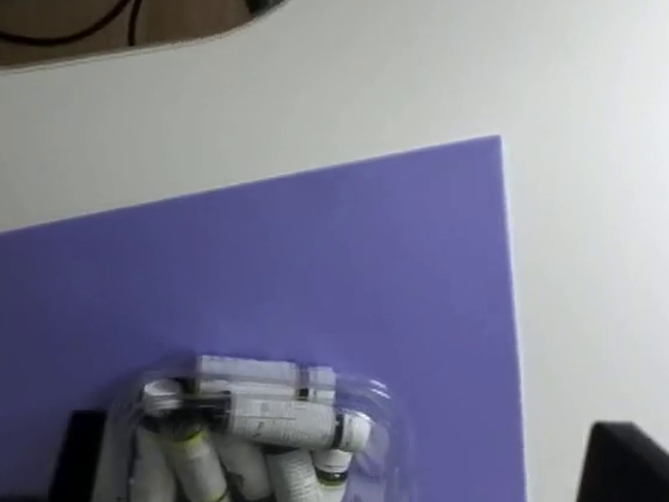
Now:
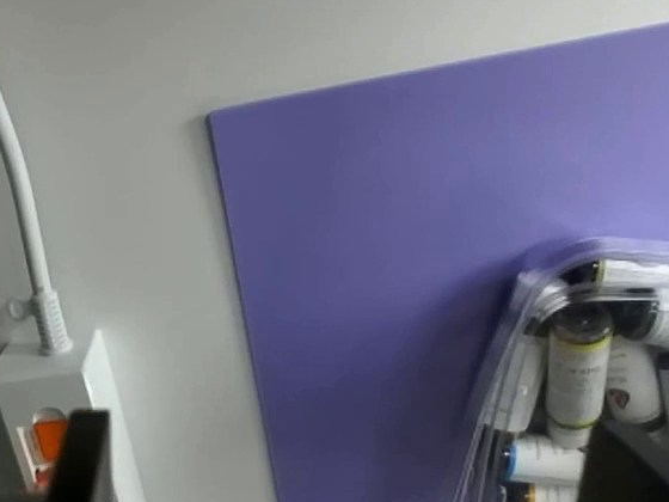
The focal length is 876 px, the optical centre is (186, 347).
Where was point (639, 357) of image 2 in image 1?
[242, 446]
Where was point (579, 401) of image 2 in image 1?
[197, 484]
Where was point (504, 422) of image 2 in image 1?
out of view
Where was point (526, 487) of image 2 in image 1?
out of view
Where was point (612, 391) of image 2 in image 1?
[229, 474]
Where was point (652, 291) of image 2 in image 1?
[232, 394]
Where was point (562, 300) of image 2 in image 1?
[171, 403]
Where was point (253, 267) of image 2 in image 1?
out of view
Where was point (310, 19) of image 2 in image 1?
out of view
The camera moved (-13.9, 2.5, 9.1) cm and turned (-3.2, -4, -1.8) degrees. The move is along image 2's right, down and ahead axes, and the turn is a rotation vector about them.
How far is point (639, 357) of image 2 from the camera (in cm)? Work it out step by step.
In image 1: (242, 446)
Lens distortion: small
Corrected for the turn = (242, 446) rotated by (3.2, 4, 1.8) degrees = (301, 400)
Shift in x = 301 - 639 = -338 px
Pixels from centre = 301 - 186 = 115 px
Depth = (focal length * move right - pixels from centre * move ahead) / shift = (876 * (-13.9) - 115 * 9.1) / (-338) = (-12176.4 - 1046.5) / (-338) = -13222.9 / (-338) = 39.1 cm
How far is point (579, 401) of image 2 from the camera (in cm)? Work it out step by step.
In image 1: (197, 484)
Lens distortion: small
Corrected for the turn = (197, 484) rotated by (3.2, 4, 1.8) degrees = (254, 436)
Shift in x = 254 - 579 = -325 px
Pixels from centre = 254 - 186 = 68 px
Depth = (focal length * move right - pixels from centre * move ahead) / shift = (876 * (-13.9) - 68 * 9.1) / (-325) = (-12176.4 - 618.8) / (-325) = -12795.2 / (-325) = 39.4 cm
